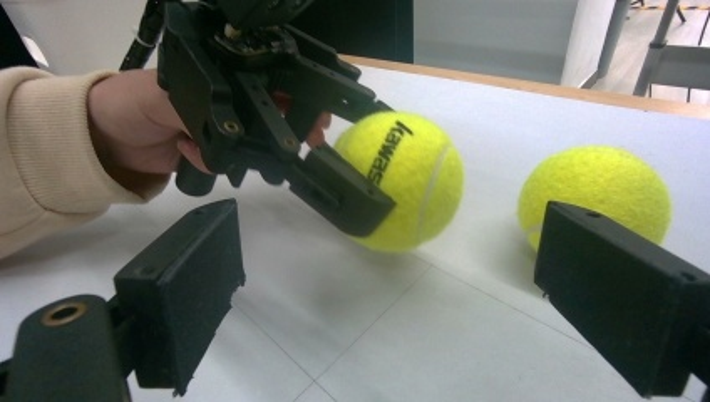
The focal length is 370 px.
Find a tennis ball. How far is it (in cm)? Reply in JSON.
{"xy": [396, 146], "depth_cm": 14.9}
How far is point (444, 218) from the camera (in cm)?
16.4
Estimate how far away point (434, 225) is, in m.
0.163
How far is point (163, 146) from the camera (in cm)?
21.8
